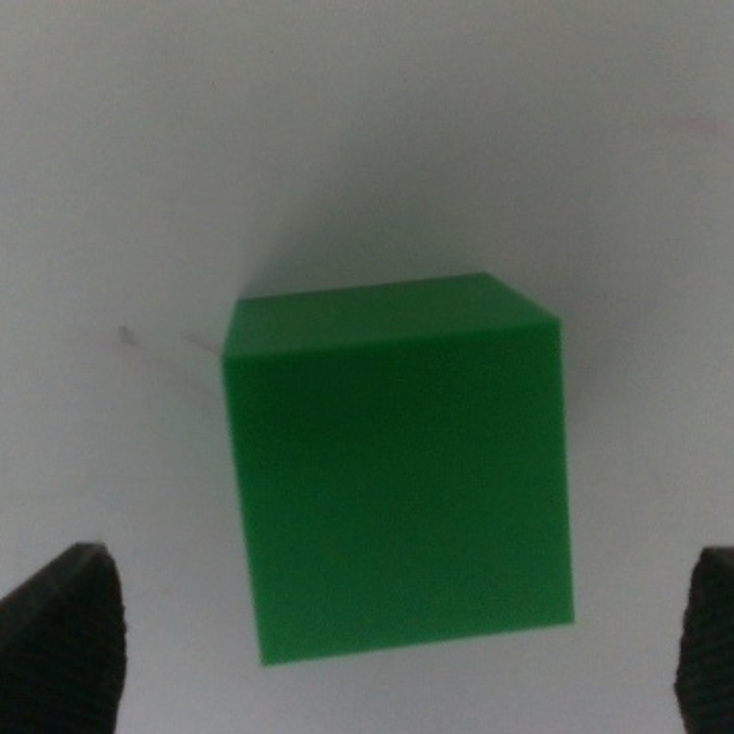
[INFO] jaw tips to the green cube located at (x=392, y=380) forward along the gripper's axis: 2.0 centimeters
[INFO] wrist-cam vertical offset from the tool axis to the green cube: 2.6 centimeters up
